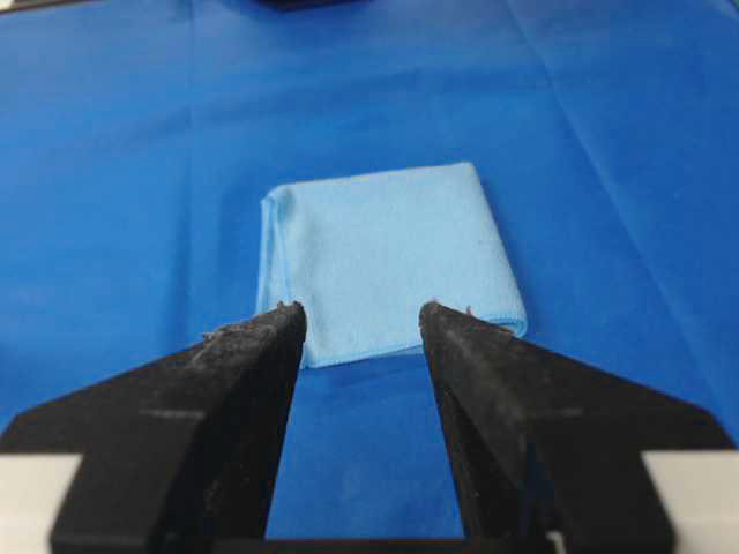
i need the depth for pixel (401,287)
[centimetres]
Approximately 43.0 cm.
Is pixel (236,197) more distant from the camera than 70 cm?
nope
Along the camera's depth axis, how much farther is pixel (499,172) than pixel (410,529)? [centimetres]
Roughly 16.7 cm farther from the camera.
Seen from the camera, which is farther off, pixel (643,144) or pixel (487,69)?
Pixel (487,69) lies farther out.
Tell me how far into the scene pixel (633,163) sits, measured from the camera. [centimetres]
Maybe 50.5 cm.
